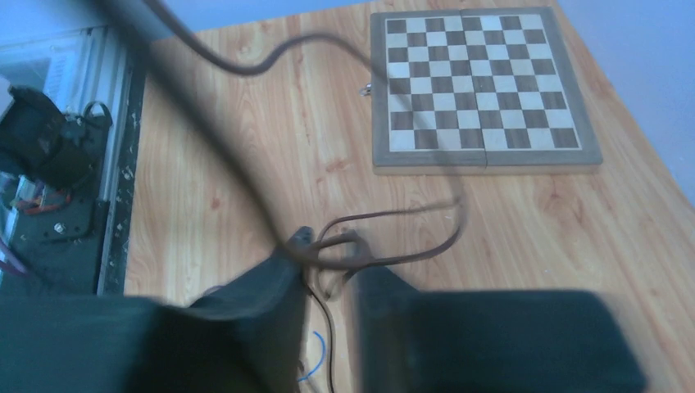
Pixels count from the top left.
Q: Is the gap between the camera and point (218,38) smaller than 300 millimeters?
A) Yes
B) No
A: B)
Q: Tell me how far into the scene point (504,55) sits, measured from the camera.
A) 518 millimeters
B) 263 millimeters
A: A)
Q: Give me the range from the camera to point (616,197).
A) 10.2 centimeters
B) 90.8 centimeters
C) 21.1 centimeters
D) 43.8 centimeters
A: D)
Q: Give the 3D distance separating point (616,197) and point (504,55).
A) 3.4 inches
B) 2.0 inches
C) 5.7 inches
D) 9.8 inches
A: D)
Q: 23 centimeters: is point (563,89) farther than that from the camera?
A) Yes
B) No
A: A)
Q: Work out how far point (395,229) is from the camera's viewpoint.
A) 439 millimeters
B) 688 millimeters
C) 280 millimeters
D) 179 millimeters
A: A)
